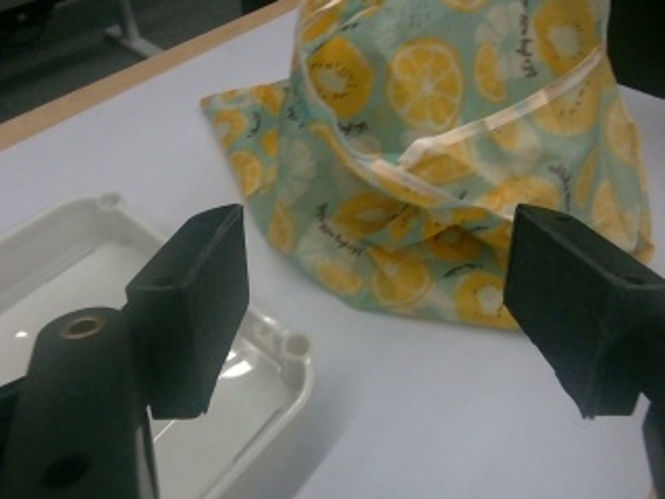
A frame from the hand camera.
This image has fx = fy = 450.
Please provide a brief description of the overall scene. The photograph shows a white tabletop viewed from between two dark gripper fingers. A light green fabric item printed with yellow fruit slices lies towards the top, and a shallow white container is at the left. A dark floor is visible beyond the edge of the table.
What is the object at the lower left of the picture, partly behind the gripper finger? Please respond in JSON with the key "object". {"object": "white tray"}
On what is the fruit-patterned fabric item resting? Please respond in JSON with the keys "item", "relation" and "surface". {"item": "fruit-patterned fabric item", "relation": "on", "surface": "white tabletop"}
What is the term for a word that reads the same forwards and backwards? A palindrome
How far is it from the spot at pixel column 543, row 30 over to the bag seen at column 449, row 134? 8.9cm
